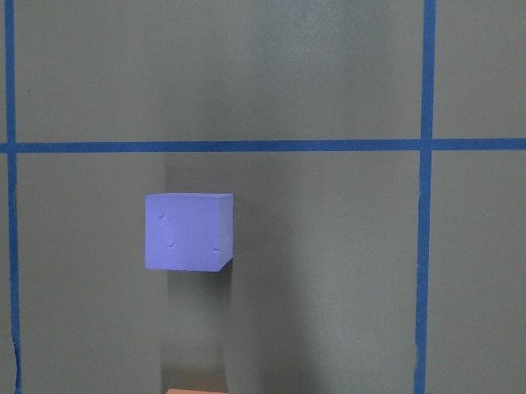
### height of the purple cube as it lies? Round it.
0.06 m

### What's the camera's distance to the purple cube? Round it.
0.30 m

